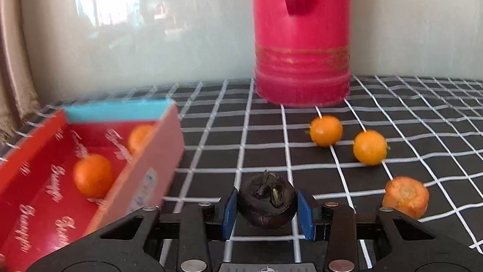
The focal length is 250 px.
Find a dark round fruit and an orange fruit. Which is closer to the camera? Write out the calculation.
Dark round fruit: at (267, 198), depth ≈ 12.7 cm
Orange fruit: at (92, 172), depth ≈ 17.7 cm
Compare the depths: 12.7 < 17.7
Closer: dark round fruit
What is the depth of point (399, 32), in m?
0.418
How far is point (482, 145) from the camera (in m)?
0.230
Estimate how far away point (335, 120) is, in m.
0.246
